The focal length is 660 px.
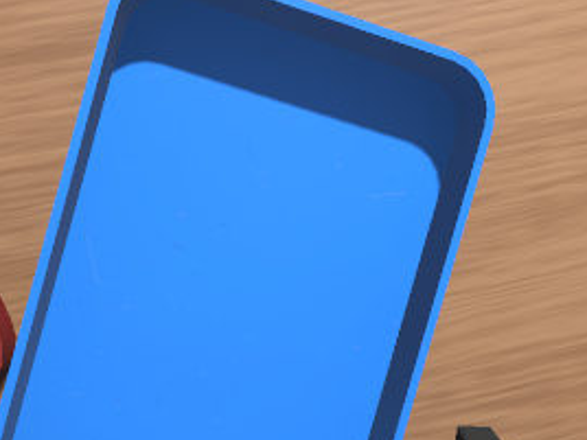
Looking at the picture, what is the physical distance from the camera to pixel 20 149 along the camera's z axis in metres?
0.185

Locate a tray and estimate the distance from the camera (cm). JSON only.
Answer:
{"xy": [233, 298], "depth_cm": 19.2}

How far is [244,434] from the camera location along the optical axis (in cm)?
19.1

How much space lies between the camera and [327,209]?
197mm

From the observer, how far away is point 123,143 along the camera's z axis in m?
0.187

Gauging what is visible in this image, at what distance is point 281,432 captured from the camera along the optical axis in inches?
7.61
